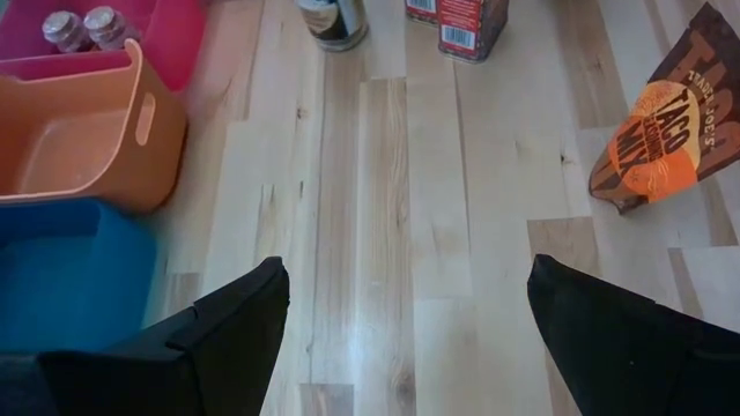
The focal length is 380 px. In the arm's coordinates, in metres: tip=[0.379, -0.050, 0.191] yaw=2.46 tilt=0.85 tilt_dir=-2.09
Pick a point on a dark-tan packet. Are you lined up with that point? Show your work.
Dark-tan packet: at (674, 143)
Spot straight below the gripper: (433, 352)
Offset right in the image ≈ 0.146 m
Offset up in the image ≈ 0.096 m
Image right, in the arm's axes = (cos(yaw), sin(yaw)) = (cos(2.46), sin(2.46)) = (-0.777, 0.630)
Image up, in the arm's axes = (-sin(yaw), cos(yaw)) = (-0.630, -0.777)
Move = offset right · image right + offset up · image up = 0.146 · (-0.777, 0.630) + 0.096 · (-0.630, -0.777) = (-0.174, 0.017) m
Goal = tip + move = (0.379, -0.050) + (-0.174, 0.017) = (0.205, -0.033) m
Length of the move = √((-0.174)² + 0.017²) = 0.175 m
Lined up (within 0.02 m)? 0.175 ≥ 0.02, so no
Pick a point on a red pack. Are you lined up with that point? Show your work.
Red pack: at (474, 19)
Spot straight below the gripper: (433, 352)
Offset right in the image ≈ 0.053 m
Offset up in the image ≈ 0.239 m
Image right, in the arm's axes = (cos(yaw), sin(yaw)) = (cos(2.46), sin(2.46)) = (-0.777, 0.630)
Image up, in the arm's axes = (-sin(yaw), cos(yaw)) = (-0.630, -0.777)
Move = offset right · image right + offset up · image up = 0.053 · (-0.777, 0.630) + 0.239 · (-0.630, -0.777) = (-0.192, -0.152) m
Goal = tip + move = (0.379, -0.050) + (-0.192, -0.152) = (0.187, -0.202) m
Length of the move = √((-0.192)² + (-0.152)²) = 0.245 m
Lined up (within 0.02 m)? 0.245 ≥ 0.02, so no
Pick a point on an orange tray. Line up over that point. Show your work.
Orange tray: at (94, 125)
Spot straight below the gripper: (433, 352)
Offset right in the image ≈ -0.338 m
Offset up in the image ≈ 0.229 m
Image right, in the arm's axes = (cos(yaw), sin(yaw)) = (cos(2.46), sin(2.46)) = (-0.777, 0.630)
Image up, in the arm's axes = (-sin(yaw), cos(yaw)) = (-0.630, -0.777)
Move = offset right · image right + offset up · image up = -0.338 · (-0.777, 0.630) + 0.229 · (-0.630, -0.777) = (0.118, -0.391) m
Goal = tip + move = (0.379, -0.050) + (0.118, -0.391) = (0.497, -0.441) m
Length of the move = √(0.118² + (-0.391)²) = 0.408 m
Lined up already (within 0.02 m)? 0.408 ≥ 0.02, so no
